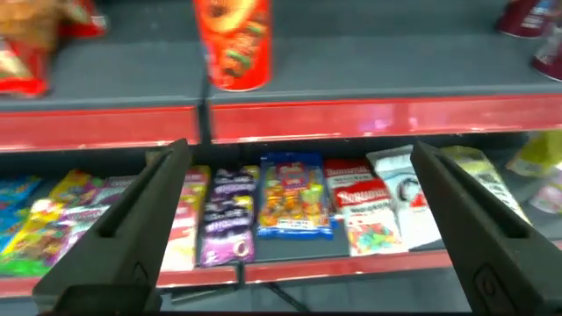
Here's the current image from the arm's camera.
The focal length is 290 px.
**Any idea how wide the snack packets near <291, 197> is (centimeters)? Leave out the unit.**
15.6

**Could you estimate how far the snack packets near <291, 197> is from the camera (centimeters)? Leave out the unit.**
64.8

